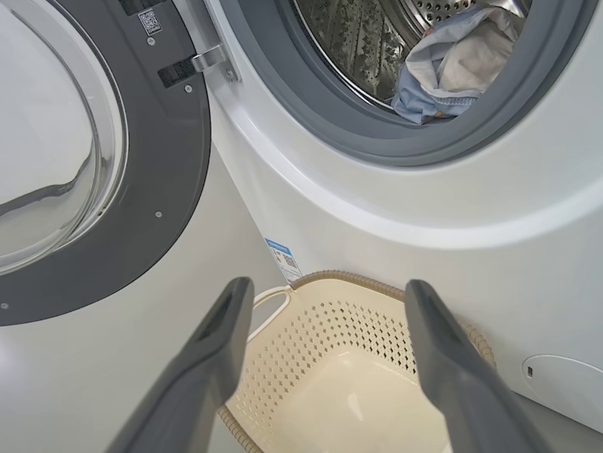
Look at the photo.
What distance is the spot at <329, 220> from the camera at?
Answer:
44.2 cm.
Depth of the spot at <70, 133> from the viewer?
Answer:
38.5 cm.
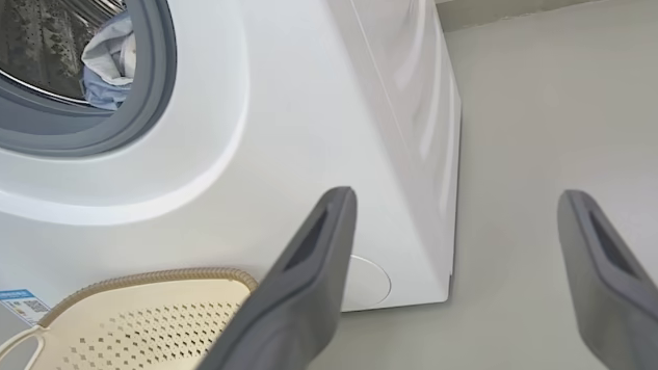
What distance is the spot at <425, 247> from the camera at?
Answer:
50.2 cm.
Depth of the spot at <494, 165> from the viewer?
Answer:
70.3 cm.
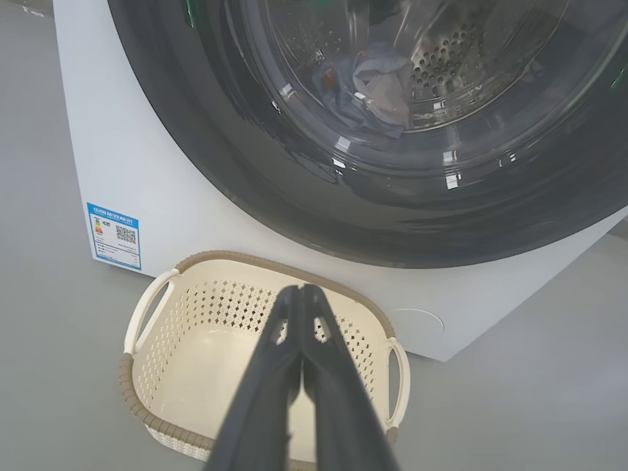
What distance is the spot at <606, 333> from the camera at?
Answer:
77.2 cm.
Depth of the spot at <31, 151> from the viewer?
Answer:
60.5 cm.
